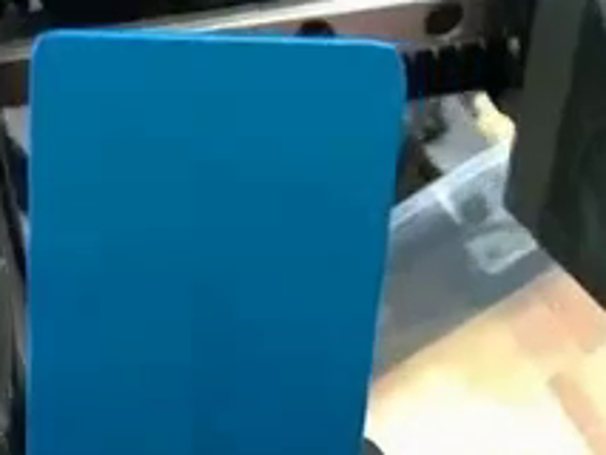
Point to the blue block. (203,373)
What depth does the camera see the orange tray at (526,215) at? No orange tray in view, so I can't say.
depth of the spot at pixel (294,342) ~0.081 metres
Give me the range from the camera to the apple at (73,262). I don't see the apple anywhere in the frame.
